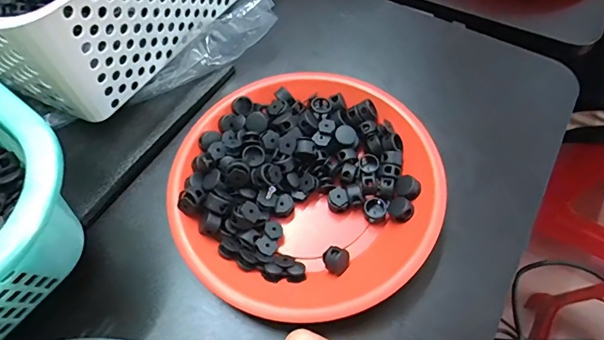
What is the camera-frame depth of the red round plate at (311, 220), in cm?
30.3
